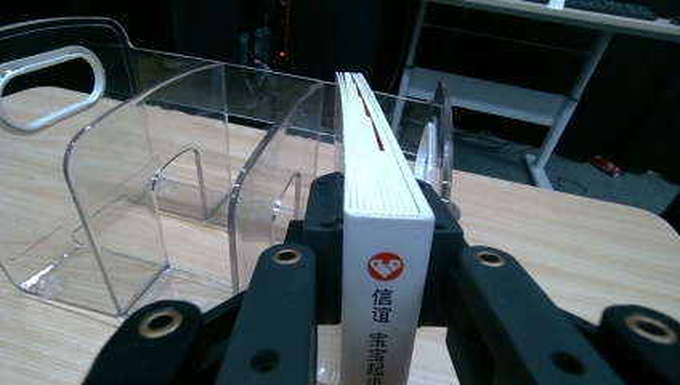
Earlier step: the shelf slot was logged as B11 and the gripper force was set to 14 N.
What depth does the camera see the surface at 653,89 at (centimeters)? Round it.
It's roughly 168cm from the lens.
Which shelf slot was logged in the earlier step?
Slot B11
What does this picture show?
A black robotic gripper holds a white book upright over a wooden table, in front of a clear plastic organizer.
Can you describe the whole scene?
A black gripper is holding a white book with Chinese characters on its spine, above a light wooden table. A clear plastic organizer with dividers stands on the table behind it. In the dim background there is another table with metal legs on a dark carpet.
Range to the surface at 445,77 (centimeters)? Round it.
Approximately 160cm.
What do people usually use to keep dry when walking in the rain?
An umbrella
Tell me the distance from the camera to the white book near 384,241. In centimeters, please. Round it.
It's 7cm away.
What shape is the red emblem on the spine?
The red emblem is round.
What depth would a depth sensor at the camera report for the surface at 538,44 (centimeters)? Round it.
Its depth is about 149cm.
